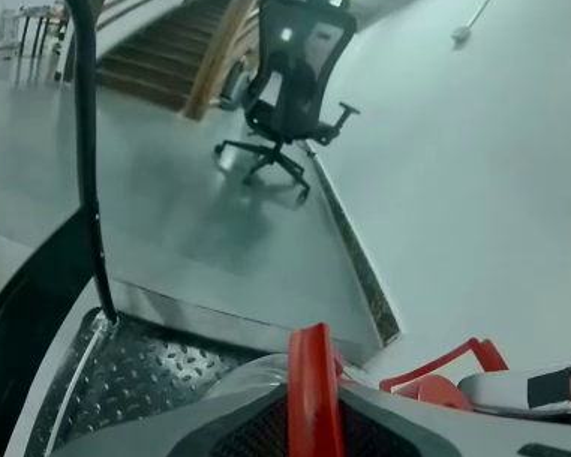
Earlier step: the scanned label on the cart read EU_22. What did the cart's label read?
The cart's label read EU_22.
Depth to point x=152, y=105, please. Answer in a sentence.
From the viewpoint of this photo, point x=152, y=105 is 183.7 cm away.
How far is point x=384, y=250 from me, looking through this camera? Answer in a sentence.
The distance from the camera to point x=384, y=250 comes out to 93.4 cm.
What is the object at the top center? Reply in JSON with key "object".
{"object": "office chair"}
Work out how far the office chair located at x=295, y=68 is from the camera's viewpoint. Answer in a sentence.
The camera sees the office chair located at x=295, y=68 at a depth of 102.0 cm.
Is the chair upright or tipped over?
Upright on its base
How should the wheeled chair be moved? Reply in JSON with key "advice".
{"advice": "Hold it by the backrest or an armrest and roll it slowly, keeping it clear of the stairs."}
